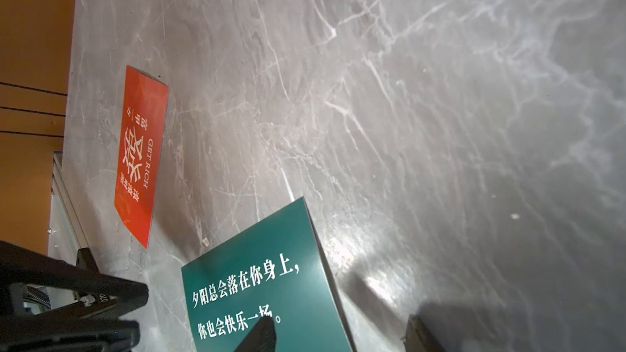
Left or right: where is the red card near [146, 93] relative to the jaws?
left
For alignment with the green card near [262, 274], would you move the gripper left or right?
left
Give the along-axis distance from the fingertip plane to the red card near [146, 93].
16.4 cm
In the wrist image, what vertical offset does the red card near [146, 93] have from the end effector's pointing axis?
6.3 cm up
